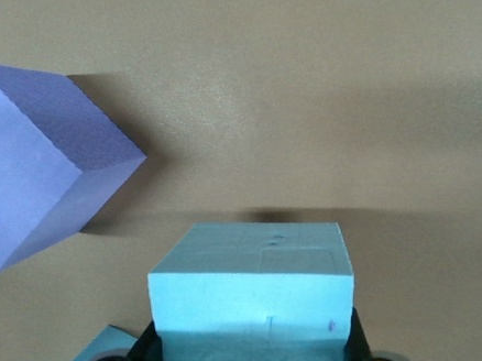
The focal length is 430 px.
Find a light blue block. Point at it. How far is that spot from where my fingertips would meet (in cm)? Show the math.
Where the fingertips would meet: at (257, 342), depth ≈ 16.4 cm
Light blue block: at (252, 299), depth ≈ 12.8 cm
Forward = object depth − fingertip depth = 12.8 − 16.4 = -3.6 cm
Right of the fingertips ≈ 0.1 cm
Down from the fingertips ≈ -2.6 cm
Straight-line distance = √(forward² + right² + down²) = √((-3.6)² + 0.1² + (-2.6)²) = 4.4 cm
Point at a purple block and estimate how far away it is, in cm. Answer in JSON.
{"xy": [28, 159], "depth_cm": 16.5}
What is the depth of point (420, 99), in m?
0.202
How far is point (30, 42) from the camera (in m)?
0.217
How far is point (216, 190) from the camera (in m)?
0.219
